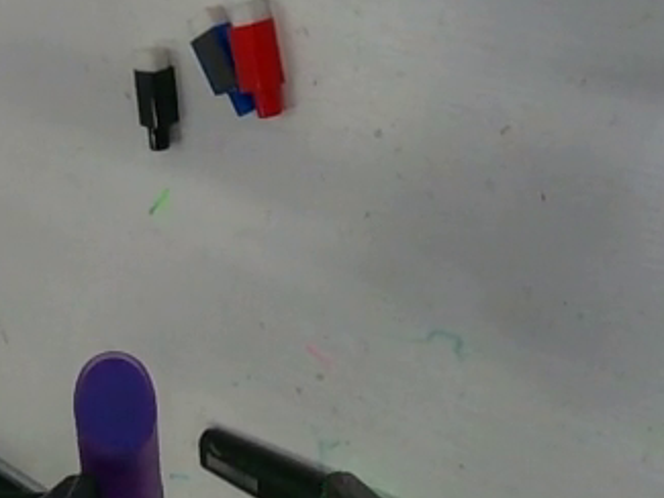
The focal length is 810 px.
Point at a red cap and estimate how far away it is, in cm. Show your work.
Position in the image: (254, 41)
Edge pixels: (247, 2), (267, 117)
Span in pixels = √((267 - 247)² + (117 - 2)²) = 117 px
Actual span ≈ 4.0 cm
Depth = focal length × actual span / span in pixels = 810 × 4.0 / 117 = 27.7 cm
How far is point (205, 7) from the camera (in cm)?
29.5
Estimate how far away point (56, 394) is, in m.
0.487
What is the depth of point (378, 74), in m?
0.264
